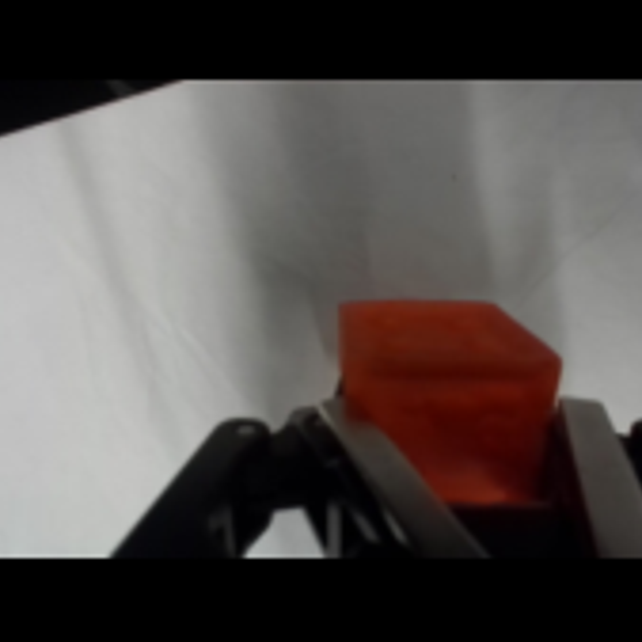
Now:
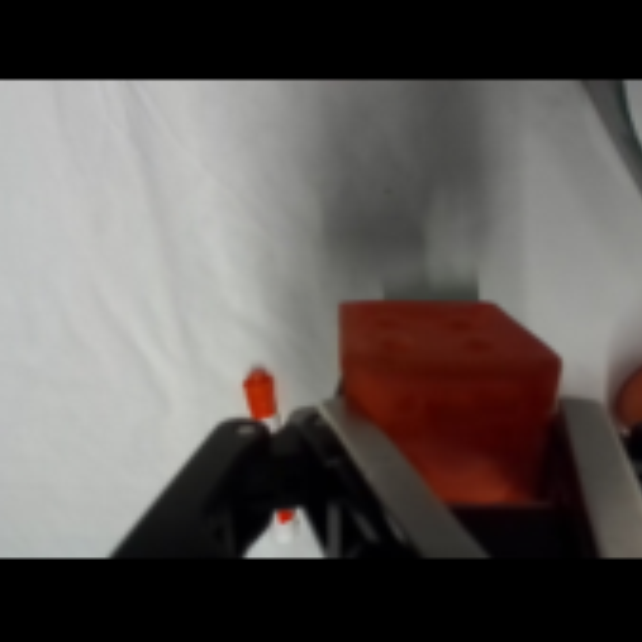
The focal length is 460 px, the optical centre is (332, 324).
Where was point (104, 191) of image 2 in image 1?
[150, 454]
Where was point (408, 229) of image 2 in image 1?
hidden
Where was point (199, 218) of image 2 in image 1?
hidden
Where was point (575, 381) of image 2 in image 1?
out of view
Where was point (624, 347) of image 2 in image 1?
out of view
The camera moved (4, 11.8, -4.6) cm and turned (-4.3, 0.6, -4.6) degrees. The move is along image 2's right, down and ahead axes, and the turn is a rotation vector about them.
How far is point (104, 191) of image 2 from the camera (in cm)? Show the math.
Match in image 1: (150, 454)
Lens distortion: small
Without the rotation = (150, 454) rotated by (4.3, -0.6, 4.6) degrees = (139, 403)
Disparity in y = 403 − 191 = 212 px
Pixels from centre = 403 − 324 = 79 px
Depth = (focal length × move down − pixels from centre × move ahead) / disparity = (460 × 11.8 − 79 × (-4.6)) / 212 = (5428 − (-363.4)) / 212 = 5791.4 / 212 = 27.3 cm
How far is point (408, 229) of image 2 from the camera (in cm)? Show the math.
Match in image 1: hidden, so can't triangulate
Depth ≈ 27.0 cm
